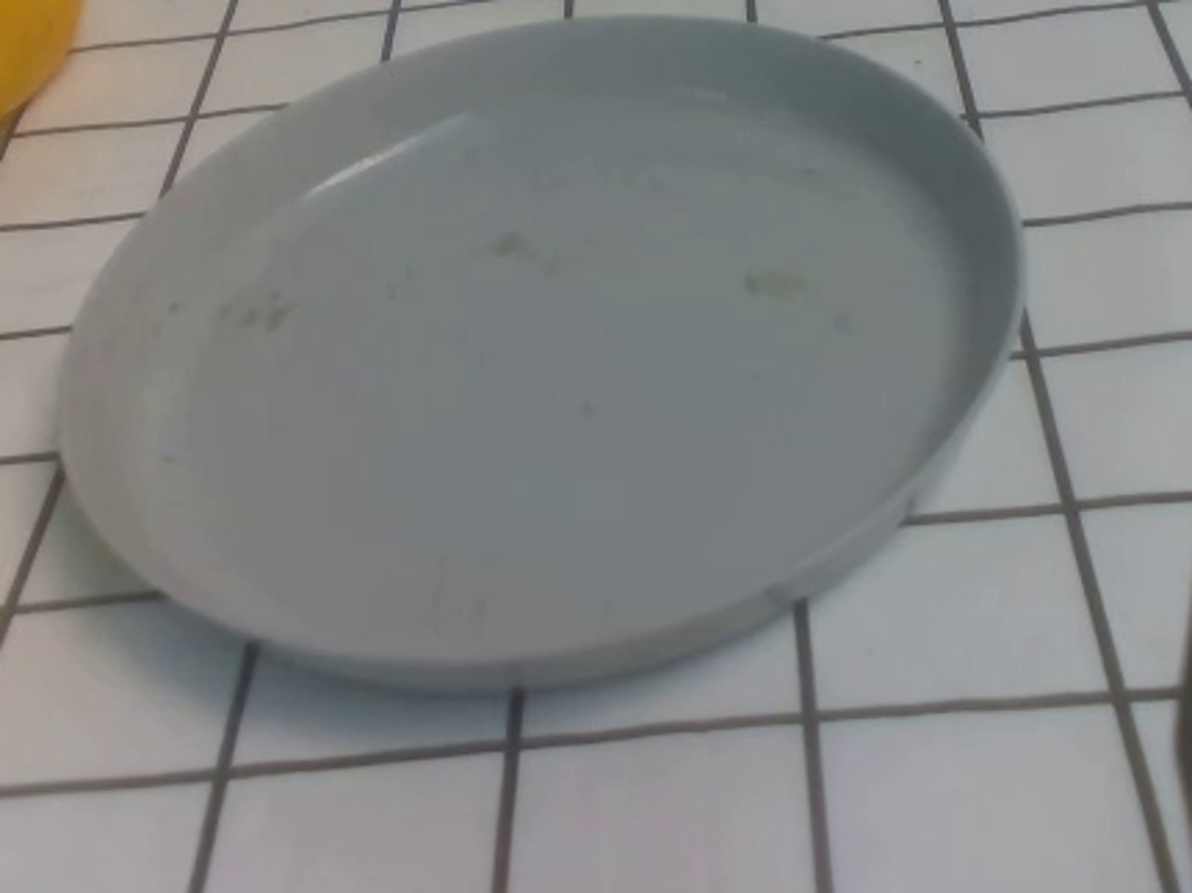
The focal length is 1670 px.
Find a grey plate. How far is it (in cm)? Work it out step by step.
Location: (551, 344)
Opposite edges: (55, 425), (1024, 286)
Apparent span = sqrt((1024 - 55)**2 + (425 - 286)**2) = 979 px
Real span ~ 19.7 cm
Distance from the camera = focal length * real span / apparent span = 1670 * 19.7 / 979 = 33.6 cm
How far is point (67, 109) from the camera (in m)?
0.48
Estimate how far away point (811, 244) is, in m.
0.38
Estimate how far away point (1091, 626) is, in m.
0.30
